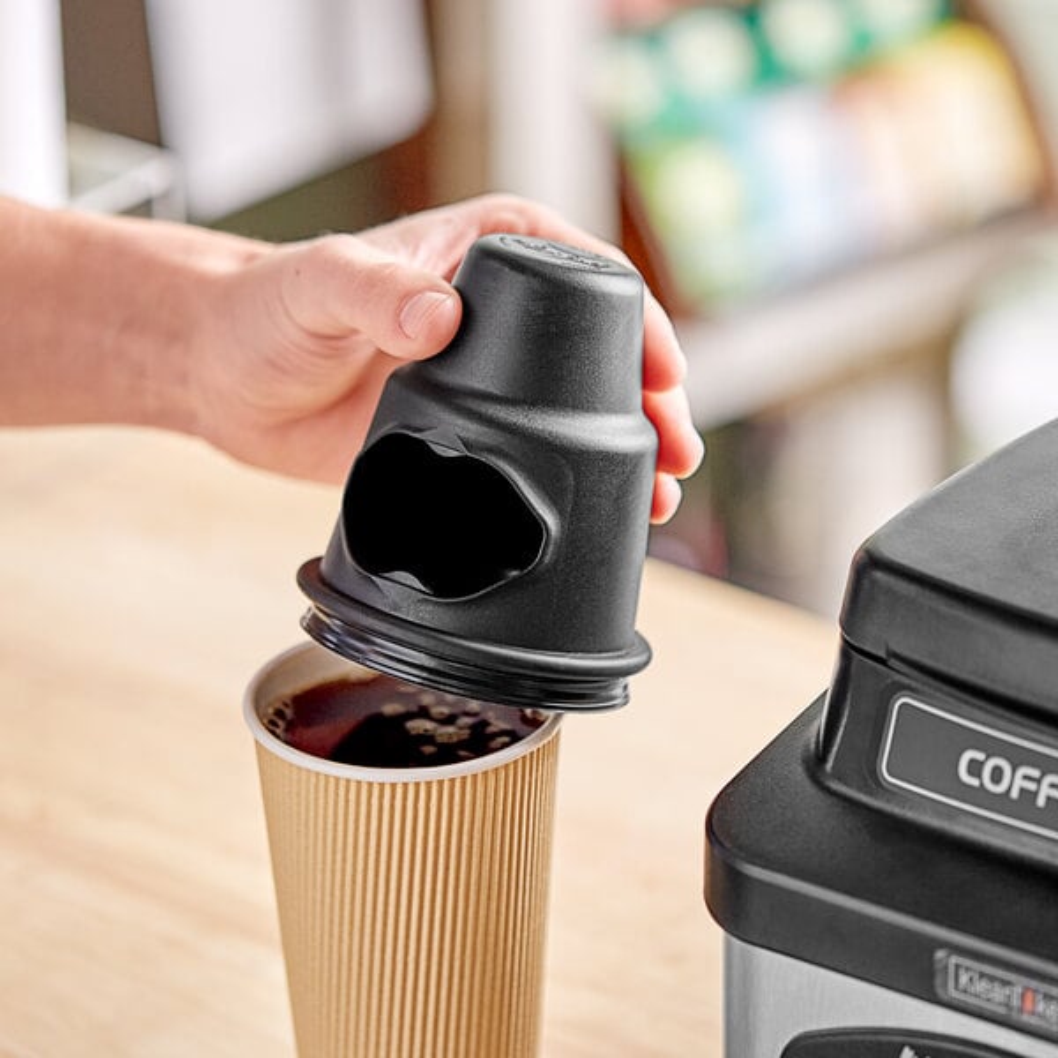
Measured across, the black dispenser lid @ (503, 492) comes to 3.1 in.
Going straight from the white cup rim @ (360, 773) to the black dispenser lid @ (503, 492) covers 4.0 in.
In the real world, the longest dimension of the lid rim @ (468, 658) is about 3.5 in.
